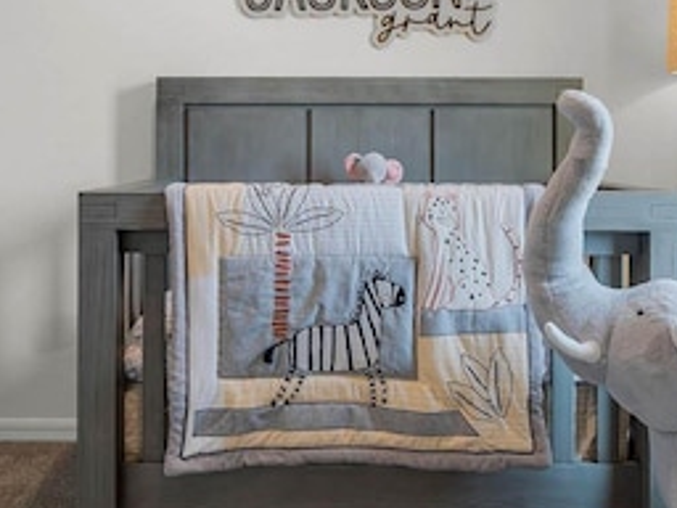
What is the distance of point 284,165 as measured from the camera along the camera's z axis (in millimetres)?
2381

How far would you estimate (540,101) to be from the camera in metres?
2.39

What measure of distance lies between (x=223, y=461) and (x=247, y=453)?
1.9 inches

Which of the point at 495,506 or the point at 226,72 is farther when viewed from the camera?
the point at 226,72

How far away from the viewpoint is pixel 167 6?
238 centimetres

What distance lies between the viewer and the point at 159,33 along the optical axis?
2390 millimetres

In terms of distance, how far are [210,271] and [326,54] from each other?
1.12 meters

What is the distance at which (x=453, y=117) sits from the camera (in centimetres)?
239

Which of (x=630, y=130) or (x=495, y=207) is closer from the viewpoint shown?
(x=495, y=207)

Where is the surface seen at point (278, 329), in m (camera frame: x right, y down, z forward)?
(-0.11, 0.14, 1.51)

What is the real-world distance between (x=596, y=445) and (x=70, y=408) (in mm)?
1578

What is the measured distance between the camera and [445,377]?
5.01 feet

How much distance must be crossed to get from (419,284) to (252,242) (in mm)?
321

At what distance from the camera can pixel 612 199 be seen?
156cm

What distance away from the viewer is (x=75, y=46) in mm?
2384

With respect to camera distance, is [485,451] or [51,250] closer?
[485,451]

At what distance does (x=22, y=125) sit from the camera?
240cm

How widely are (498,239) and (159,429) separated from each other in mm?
751

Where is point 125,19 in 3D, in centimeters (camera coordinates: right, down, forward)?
(-64, -71, 238)

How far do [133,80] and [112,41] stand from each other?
5.3 inches

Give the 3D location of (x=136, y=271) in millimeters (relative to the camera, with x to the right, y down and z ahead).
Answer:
(-555, 45, 2211)
